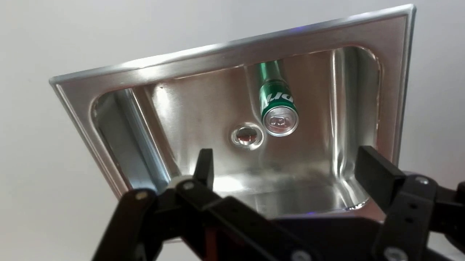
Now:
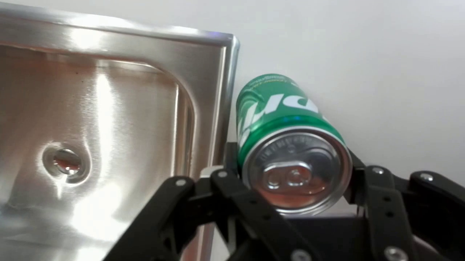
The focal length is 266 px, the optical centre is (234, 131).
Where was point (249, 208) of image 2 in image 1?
on the gripper
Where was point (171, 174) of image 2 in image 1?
[330, 121]
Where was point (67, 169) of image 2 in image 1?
[250, 140]
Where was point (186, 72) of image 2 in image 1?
[377, 43]
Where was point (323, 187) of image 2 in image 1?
moved
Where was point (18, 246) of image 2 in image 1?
hidden
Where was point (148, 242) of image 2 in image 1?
on the gripper
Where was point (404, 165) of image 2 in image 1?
out of view
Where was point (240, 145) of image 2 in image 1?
moved
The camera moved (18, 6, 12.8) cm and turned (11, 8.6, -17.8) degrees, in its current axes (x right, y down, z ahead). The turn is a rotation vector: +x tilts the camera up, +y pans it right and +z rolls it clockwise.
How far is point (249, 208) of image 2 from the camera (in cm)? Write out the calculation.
Same point in image 1: it moves with the camera, so can't triangulate
Estimated depth ≈ 9.2 cm
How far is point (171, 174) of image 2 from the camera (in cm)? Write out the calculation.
Same point in image 1: (330, 121)
Lens distortion: small
With the camera's turn undone = (330, 121) rotated by (-11, -8.6, 17.8) degrees = (280, 194)
Parallax in x = 280 − 171 = 109 px
Pixels from centre = 280 − 234 = 46 px
Depth = (focal length × move right − pixels from centre × move ahead) ÷ parallax = (266 × 18 − 46 × 12.8) ÷ 109 = (4788 − 588.8) ÷ 109 = 4199.2 ÷ 109 = 38.5 cm
